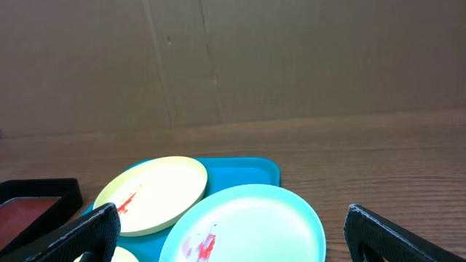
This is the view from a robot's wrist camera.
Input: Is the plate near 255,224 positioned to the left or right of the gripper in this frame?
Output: right
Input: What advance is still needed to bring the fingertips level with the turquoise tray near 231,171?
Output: around 288 millimeters
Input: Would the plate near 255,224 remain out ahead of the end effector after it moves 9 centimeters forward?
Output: yes
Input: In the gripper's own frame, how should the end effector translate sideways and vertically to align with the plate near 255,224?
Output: right 30 millimeters / down 166 millimeters
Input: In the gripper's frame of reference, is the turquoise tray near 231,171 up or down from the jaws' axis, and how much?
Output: down 175 millimeters
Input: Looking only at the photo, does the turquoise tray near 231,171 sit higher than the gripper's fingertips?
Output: yes
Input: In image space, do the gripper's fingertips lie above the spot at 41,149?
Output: no
